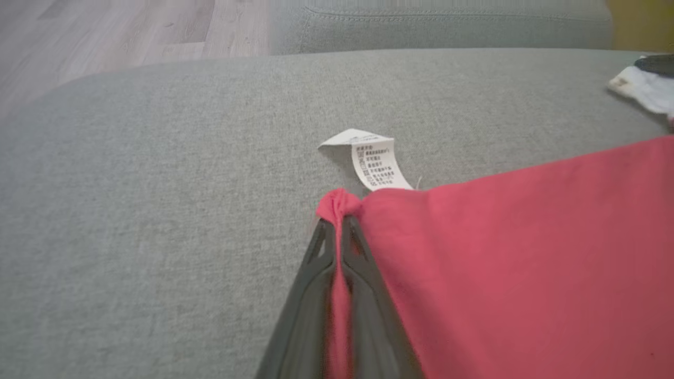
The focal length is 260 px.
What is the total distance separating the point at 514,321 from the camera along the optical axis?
87 millimetres

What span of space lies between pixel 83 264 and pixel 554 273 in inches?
7.57

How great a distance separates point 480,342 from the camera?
3.29 inches

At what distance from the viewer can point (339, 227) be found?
0.097m

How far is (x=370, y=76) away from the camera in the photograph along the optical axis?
18.7 cm

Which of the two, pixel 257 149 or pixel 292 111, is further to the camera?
pixel 292 111

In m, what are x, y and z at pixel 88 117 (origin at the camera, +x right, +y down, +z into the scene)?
(-0.162, -0.047, 0.163)

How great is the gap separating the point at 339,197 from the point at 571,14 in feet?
1.662

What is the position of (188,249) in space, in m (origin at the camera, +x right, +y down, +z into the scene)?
(-0.063, 0.025, 0.107)

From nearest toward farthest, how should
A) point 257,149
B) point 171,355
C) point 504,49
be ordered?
point 171,355, point 257,149, point 504,49

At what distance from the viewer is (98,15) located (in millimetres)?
995

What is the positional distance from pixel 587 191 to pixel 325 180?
0.125 metres

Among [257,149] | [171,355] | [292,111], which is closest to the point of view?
[171,355]

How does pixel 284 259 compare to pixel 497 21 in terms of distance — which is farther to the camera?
pixel 497 21

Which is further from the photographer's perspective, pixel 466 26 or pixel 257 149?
pixel 466 26

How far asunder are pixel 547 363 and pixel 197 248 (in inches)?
5.30

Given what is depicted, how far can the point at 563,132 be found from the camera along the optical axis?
0.490ft

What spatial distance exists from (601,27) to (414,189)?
0.528 metres

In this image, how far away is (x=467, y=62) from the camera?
0.202 metres

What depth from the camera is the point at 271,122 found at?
6.04 inches

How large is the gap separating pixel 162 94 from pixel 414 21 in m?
0.313

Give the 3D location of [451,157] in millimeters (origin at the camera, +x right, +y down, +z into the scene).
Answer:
(59, -17, 136)

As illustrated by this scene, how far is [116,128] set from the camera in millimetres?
154
